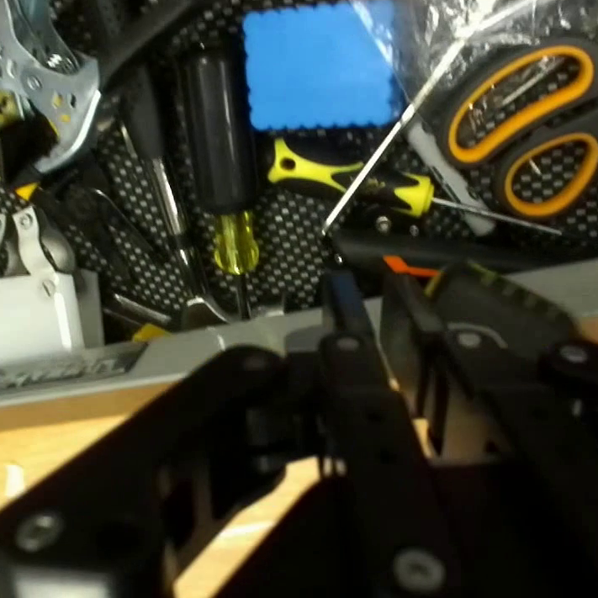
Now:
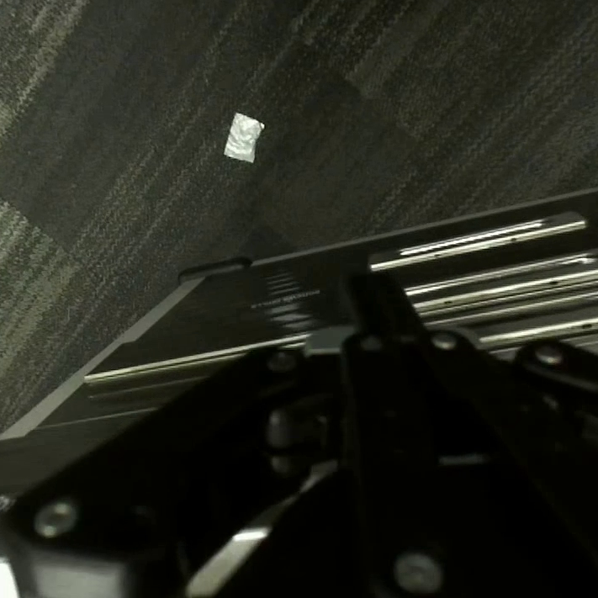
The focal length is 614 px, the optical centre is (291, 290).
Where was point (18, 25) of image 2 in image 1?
out of view
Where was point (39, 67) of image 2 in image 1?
out of view
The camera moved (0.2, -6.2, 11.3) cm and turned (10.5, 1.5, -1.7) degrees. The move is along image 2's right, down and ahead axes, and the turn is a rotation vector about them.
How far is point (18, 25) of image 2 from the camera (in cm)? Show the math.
Same point in image 1: out of view, so can't triangulate
Estimated depth: about 93.2 cm
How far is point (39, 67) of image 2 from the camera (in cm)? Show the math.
Same point in image 1: out of view, so can't triangulate
Estimated depth: about 94.8 cm
